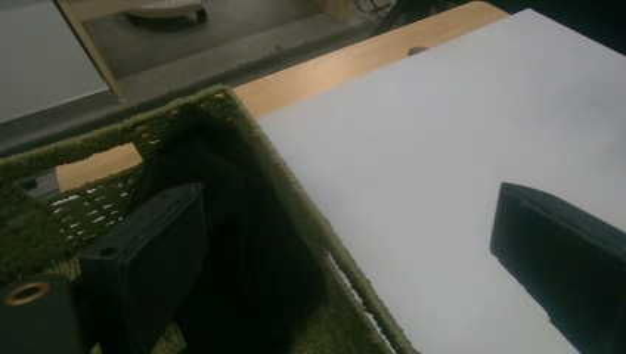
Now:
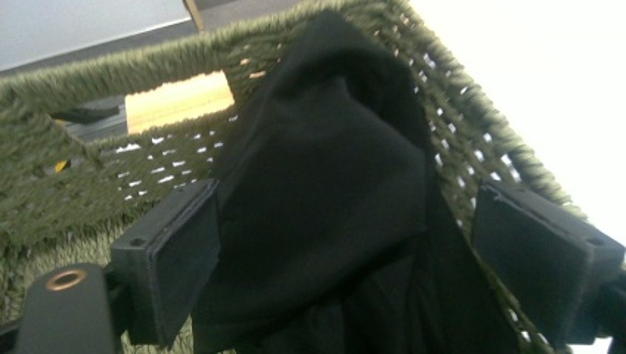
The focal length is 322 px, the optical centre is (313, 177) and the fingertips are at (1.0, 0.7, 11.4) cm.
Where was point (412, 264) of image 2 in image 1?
[250, 232]
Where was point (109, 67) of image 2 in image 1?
[58, 148]
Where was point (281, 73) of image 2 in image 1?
[164, 140]
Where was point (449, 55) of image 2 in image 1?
[253, 121]
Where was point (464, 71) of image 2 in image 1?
[258, 128]
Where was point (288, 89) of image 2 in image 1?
[167, 148]
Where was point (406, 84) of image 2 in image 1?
[237, 137]
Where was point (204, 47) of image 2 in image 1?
[117, 131]
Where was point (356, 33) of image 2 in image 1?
[205, 113]
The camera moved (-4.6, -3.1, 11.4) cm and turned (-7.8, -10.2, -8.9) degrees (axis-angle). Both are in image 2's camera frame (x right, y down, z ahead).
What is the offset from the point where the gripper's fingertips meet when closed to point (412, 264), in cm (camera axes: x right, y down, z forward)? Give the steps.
Match in image 1: (250, 232)
Lens distortion: small
Without the rotation = (250, 232) rotated by (7.8, 10.2, 8.9) degrees = (304, 181)
Disparity in x = 304 - 412 = -108 px
Pixels from centre = 304 - 313 = -9 px
Depth = (focal length * move right - pixels from centre * move ahead) / disparity = (322 * (-4.6) - (-9) * 11.4) / (-108) = (-1481.2 - (-102.6)) / (-108) = -1378.6 / (-108) = 12.8 cm
Right of the camera = (x - centre x) * depth / focal length = (412 - 313) * 12.8 / 322 = 3.9 cm
Down from the camera = (y - centre y) * depth / focal length = (264 - 177) * 12.8 / 322 = 3.5 cm
From the fingertips = (right, down, depth) - fingertips = (3.9, 3.5, 12.8) - (1.0, 0.7, 11.4) = (2.9, 2.8, 1.4) cm
Is that point where the fingertips would close? no
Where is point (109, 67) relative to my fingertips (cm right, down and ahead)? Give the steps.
Match in image 1: (58, 148)
Lens distortion: small
Without the rotation = (58, 148) rotated by (7.8, 10.2, 8.9) degrees = (145, 77)
Disparity in x = 145 - 109 = 36 px
Pixels from centre = 145 - 313 = -168 px
Depth = (focal length * move right - pixels from centre * move ahead) / disparity = (322 * (-4.6) - (-168) * 11.4) / 36 = (-1481.2 - (-1915.2)) / 36 = 434 / 36 = 12.1 cm
Right of the camera = (x - centre x) * depth / focal length = (109 - 313) * 12.1 / 322 = -7.7 cm
Down from the camera = (y - centre y) * depth / focal length = (67 - 177) * 12.1 / 322 = -4.1 cm
From the fingertips = (right, down, depth) - fingertips = (-7.7, -4.1, 12.1) - (1.0, 0.7, 11.4) = (-8.7, -4.8, 0.7) cm
Is that point where the fingertips would close? no
